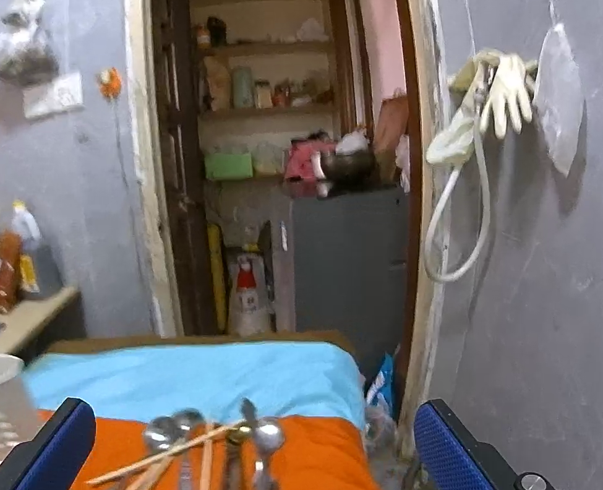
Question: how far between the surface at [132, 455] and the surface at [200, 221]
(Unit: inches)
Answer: Straight line: 56.9 inches.

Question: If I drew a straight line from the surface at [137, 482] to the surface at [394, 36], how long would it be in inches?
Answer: They're about 66.8 inches apart.

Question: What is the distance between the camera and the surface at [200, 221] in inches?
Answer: The camera is 67.6 inches from the surface at [200, 221].

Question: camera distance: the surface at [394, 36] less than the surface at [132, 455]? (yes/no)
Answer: No.

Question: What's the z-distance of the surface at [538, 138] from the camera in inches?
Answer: About 25.8 inches from the camera.

